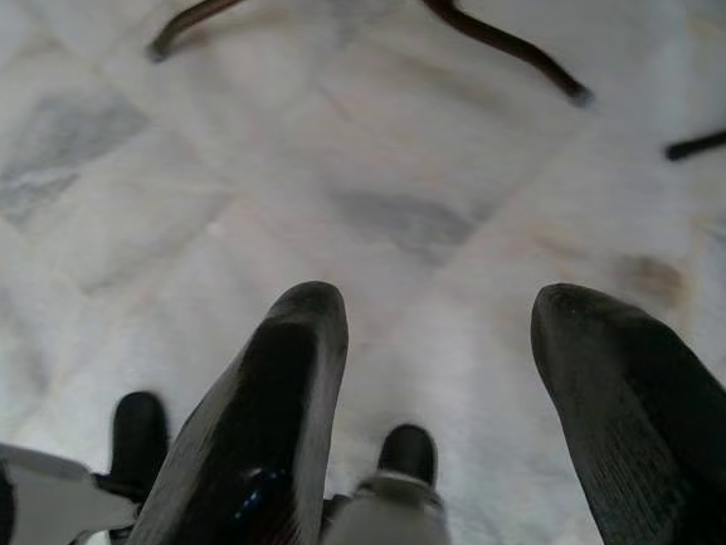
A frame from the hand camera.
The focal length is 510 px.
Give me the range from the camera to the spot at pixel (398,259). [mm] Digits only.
664
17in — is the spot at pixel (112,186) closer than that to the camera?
Nope.
